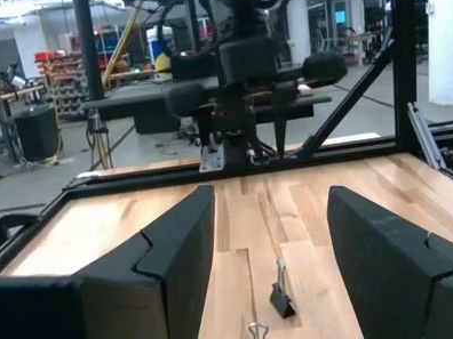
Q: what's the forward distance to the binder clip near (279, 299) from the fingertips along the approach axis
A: 17.5cm
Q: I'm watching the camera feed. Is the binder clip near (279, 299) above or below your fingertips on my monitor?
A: below
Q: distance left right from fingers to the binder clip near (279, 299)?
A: right: 2.7cm
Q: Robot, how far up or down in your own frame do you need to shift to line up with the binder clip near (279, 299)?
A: down: 20.4cm
